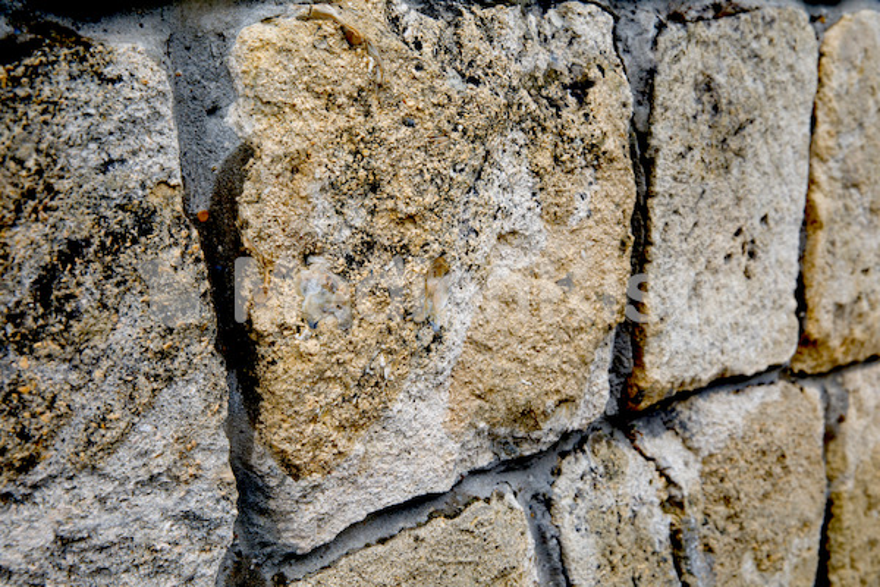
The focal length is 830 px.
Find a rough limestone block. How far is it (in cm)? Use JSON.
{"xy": [725, 200], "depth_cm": 44.4}
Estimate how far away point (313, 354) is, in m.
0.323
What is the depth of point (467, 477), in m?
0.391
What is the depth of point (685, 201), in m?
0.427
